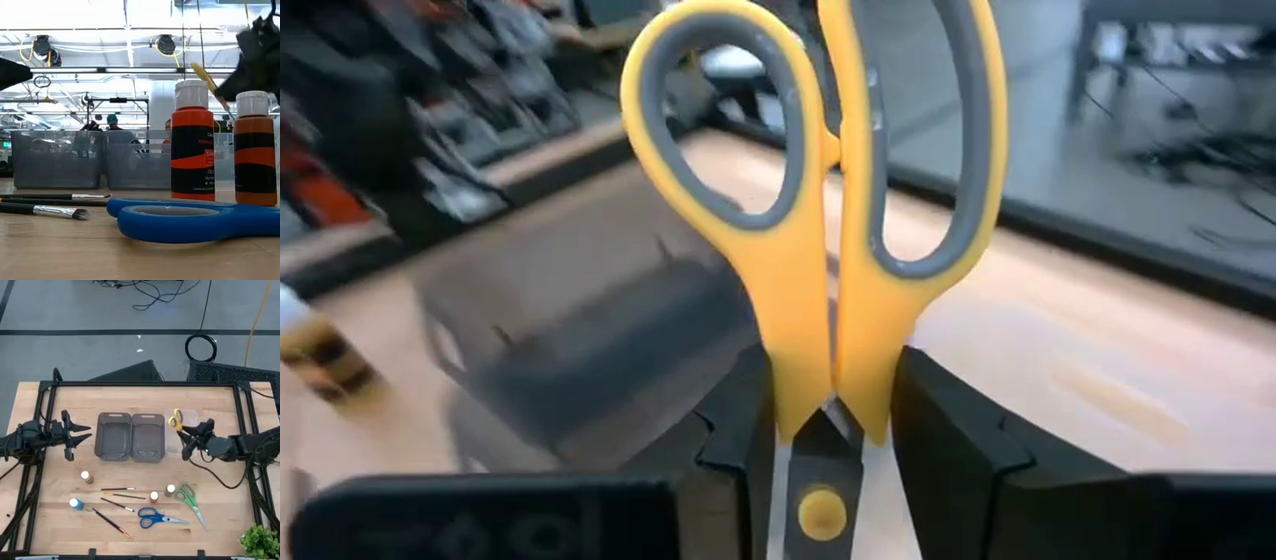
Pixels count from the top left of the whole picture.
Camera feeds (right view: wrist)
Can you tell how far the handles at pixel (745, 141) is from the camera?
(a) 25 inches
(b) 13 inches
(c) 4 inches
(d) 7 inches
Answer: (a)
How far apart are the spot at (758, 262) and the handles at pixel (745, 141) in real space, point to point?
(a) 80 inches
(b) 42 inches
(c) 22 inches
Answer: (c)
Which object lies further away from the lens, the spot at (732, 146) or the spot at (1001, 260)?
(a) the spot at (1001, 260)
(b) the spot at (732, 146)
Answer: (b)
